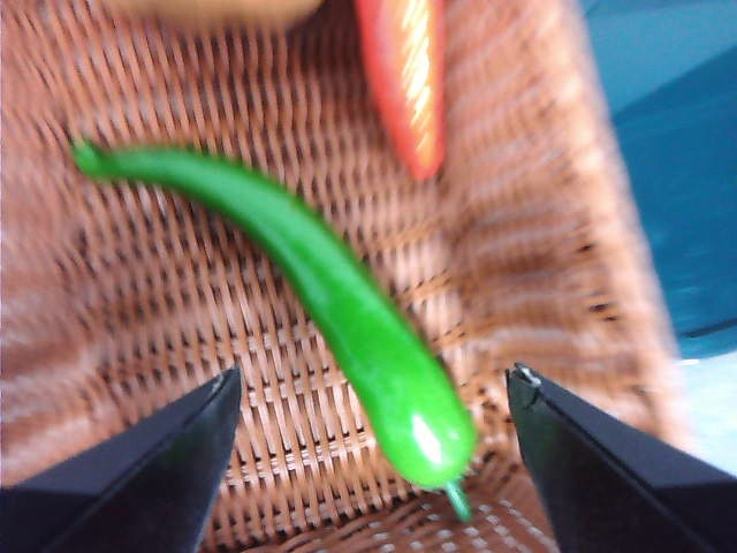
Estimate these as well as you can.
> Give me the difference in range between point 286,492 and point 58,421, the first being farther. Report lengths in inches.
1.0 inches
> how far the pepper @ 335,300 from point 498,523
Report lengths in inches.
4.0 inches
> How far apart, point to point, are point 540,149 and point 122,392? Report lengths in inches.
6.4 inches
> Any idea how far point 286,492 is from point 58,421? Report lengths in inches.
3.1 inches
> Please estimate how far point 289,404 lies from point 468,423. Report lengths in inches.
2.5 inches
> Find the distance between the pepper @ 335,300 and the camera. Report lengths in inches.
6.5 inches
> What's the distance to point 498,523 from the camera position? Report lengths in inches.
7.4 inches
